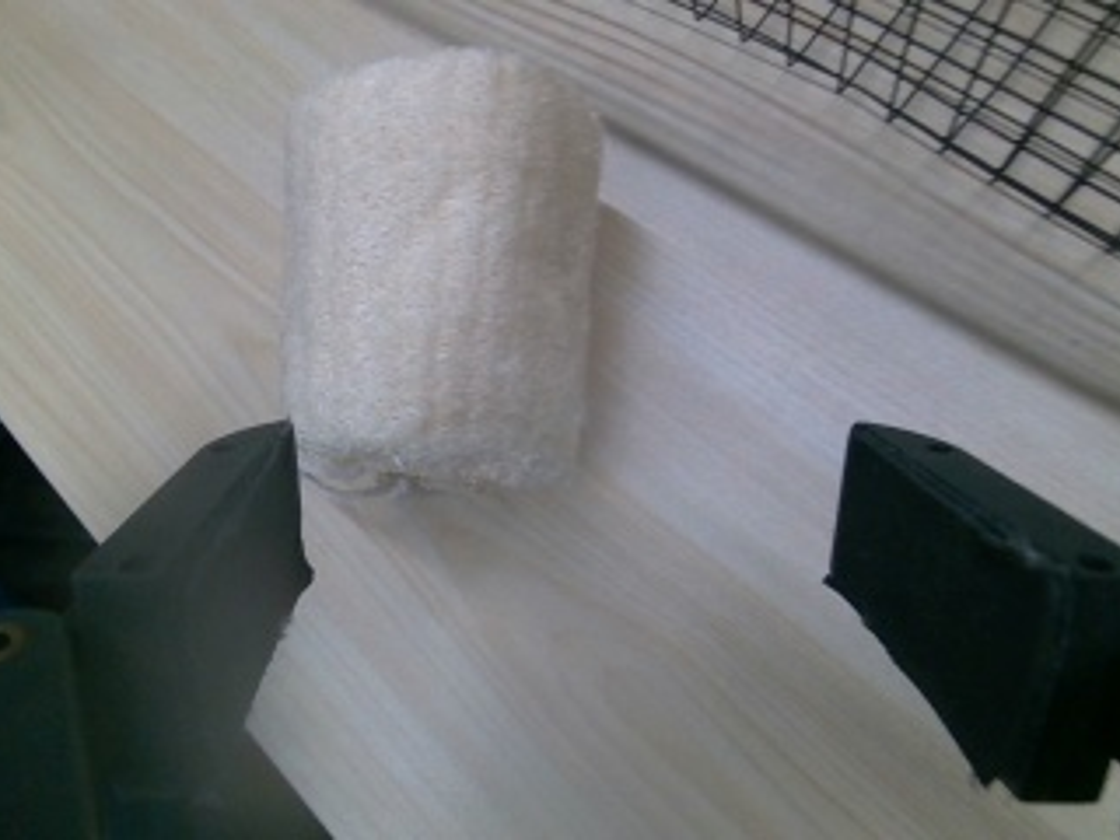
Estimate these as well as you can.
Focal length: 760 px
the pale fuzzy cloth roll_width: 6.0 cm
sensor-to-pale fuzzy cloth roll distance: 13.5 cm
